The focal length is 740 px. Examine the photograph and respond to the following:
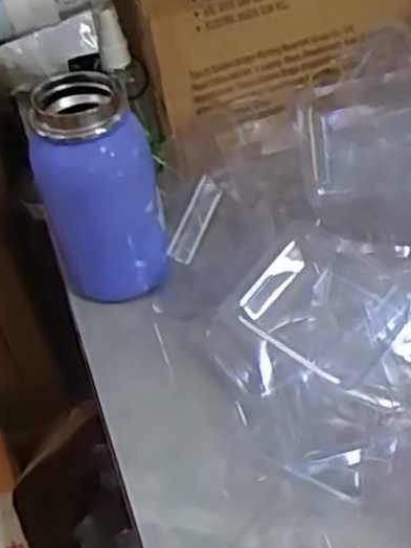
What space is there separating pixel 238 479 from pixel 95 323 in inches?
6.63

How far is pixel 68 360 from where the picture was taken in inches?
31.32

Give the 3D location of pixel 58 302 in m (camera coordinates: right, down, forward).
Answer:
(-0.145, 0.029, 0.742)

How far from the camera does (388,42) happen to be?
2.034 feet

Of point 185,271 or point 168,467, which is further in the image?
point 185,271

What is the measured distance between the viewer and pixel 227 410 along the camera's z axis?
0.45m

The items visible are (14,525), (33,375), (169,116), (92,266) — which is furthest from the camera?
(33,375)

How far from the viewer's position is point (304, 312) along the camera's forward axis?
0.43 meters

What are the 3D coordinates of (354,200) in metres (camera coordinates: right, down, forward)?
(0.097, -0.048, 0.481)

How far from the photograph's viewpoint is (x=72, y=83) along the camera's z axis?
478 mm

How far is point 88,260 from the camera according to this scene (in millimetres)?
524

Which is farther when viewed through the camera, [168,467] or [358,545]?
[168,467]

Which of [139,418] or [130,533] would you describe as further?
[130,533]

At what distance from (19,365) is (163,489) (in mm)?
413

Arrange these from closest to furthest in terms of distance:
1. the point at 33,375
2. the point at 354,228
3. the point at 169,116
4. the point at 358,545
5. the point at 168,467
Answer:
the point at 358,545 → the point at 168,467 → the point at 354,228 → the point at 169,116 → the point at 33,375

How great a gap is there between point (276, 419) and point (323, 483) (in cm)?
5.0

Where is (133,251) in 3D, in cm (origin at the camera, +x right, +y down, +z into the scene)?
(-4.9, -1.5, 51.3)

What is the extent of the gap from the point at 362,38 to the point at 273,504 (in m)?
0.40

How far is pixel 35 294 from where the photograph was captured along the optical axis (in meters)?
0.73

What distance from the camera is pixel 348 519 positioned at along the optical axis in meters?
0.39

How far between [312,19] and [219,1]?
8.2 centimetres

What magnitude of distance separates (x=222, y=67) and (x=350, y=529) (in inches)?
14.38

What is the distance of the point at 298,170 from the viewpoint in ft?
1.93
